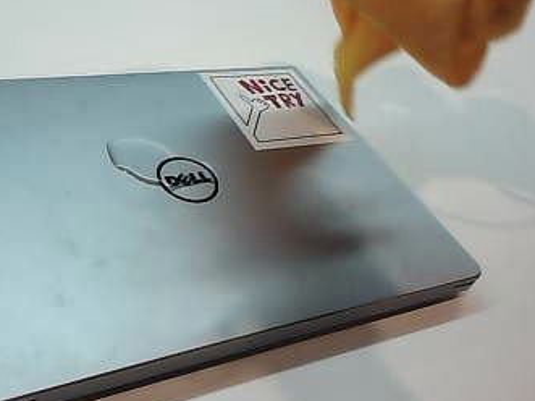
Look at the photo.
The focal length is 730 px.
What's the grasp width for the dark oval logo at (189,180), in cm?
3.8 cm
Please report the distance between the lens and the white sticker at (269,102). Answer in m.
0.547 m
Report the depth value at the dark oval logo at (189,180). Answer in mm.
453 mm
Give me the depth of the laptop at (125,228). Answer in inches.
16.0 in
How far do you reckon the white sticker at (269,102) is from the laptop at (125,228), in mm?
189 mm
